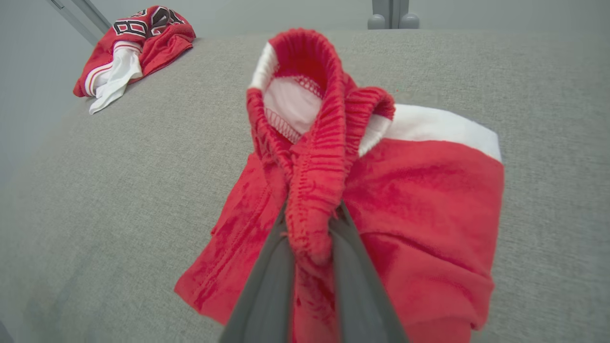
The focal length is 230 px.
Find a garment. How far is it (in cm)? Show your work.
Pixel: (147, 38)
Endpoints: (74, 88), (181, 16)
Size in pixels = √((181 − 74)² + (88 − 16)²) = 129 px
Physical size ≈ 22.6 cm
Depth = focal length × physical size / size in pixels = 230 × 22.6 / 129 = 40.3 cm
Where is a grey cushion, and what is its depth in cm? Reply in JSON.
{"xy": [113, 199], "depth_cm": 24.6}
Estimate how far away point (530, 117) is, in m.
0.168
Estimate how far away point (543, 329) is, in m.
0.111
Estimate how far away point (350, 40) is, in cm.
28.4
